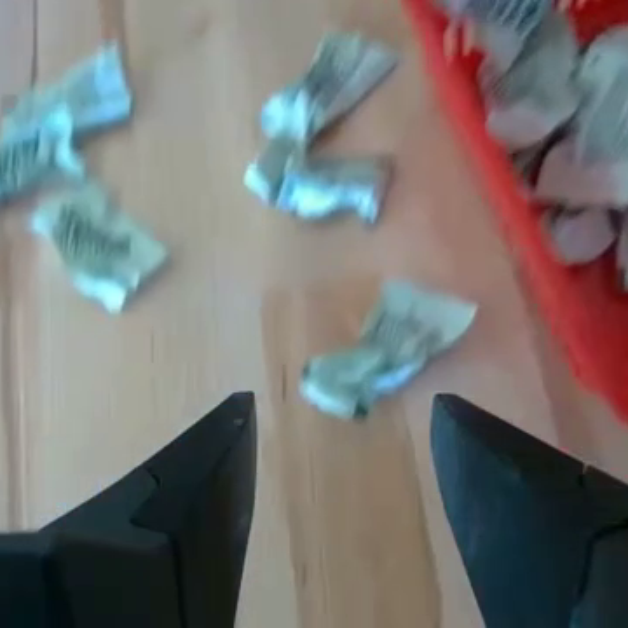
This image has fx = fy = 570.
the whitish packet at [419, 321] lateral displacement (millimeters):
right 30
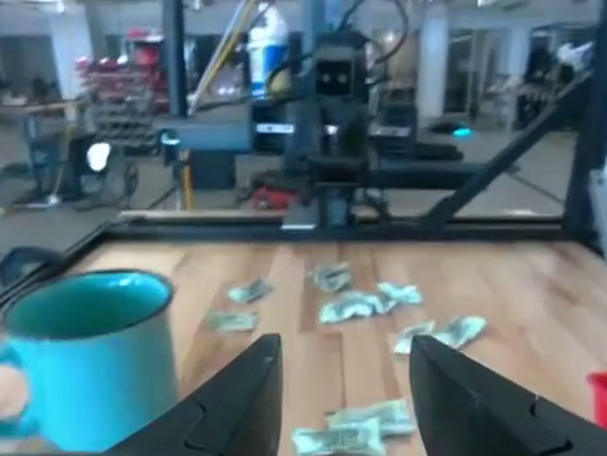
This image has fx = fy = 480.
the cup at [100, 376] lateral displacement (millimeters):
left 136
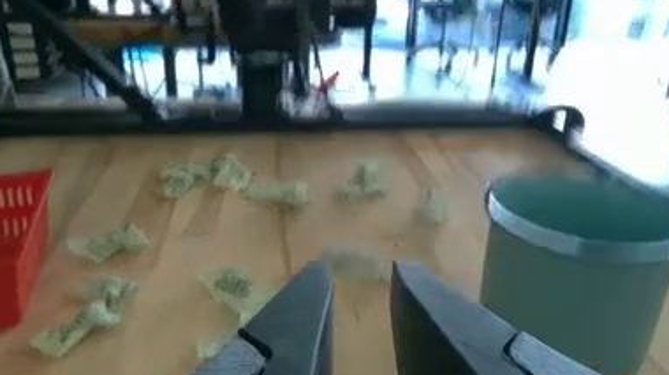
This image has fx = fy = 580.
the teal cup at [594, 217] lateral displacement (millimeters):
right 164
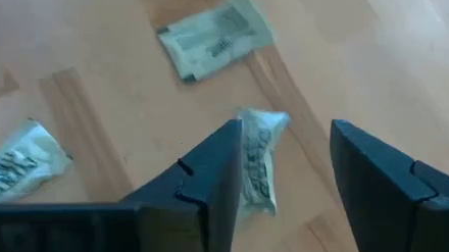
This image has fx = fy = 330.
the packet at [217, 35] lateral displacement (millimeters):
left 36
